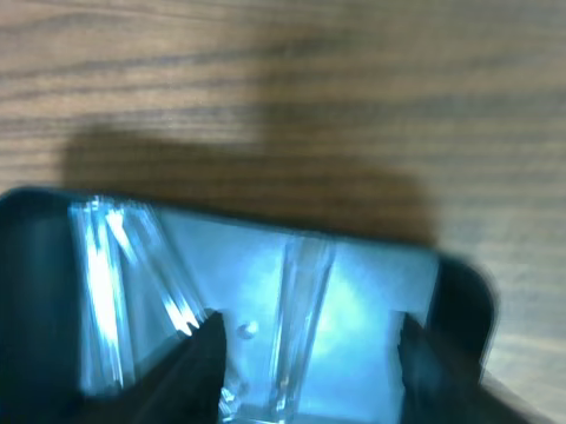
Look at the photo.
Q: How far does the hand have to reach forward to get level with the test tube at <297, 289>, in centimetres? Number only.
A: 6.4
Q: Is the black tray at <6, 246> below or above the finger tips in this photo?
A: above
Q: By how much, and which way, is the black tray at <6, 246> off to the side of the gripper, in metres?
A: left by 0.121
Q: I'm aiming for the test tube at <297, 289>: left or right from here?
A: left
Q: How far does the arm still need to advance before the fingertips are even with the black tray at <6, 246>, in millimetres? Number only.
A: 43
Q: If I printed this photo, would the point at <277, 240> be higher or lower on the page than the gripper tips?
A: higher
